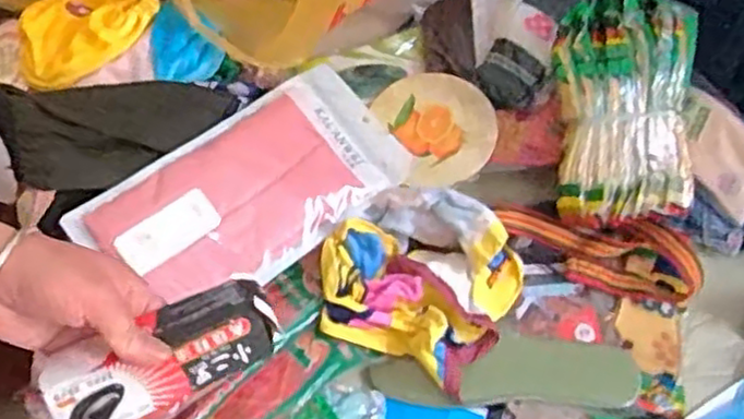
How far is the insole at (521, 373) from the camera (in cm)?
69.1
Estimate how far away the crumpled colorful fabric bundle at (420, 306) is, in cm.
70.4
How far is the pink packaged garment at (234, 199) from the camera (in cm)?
70.5
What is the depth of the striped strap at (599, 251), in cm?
75.1
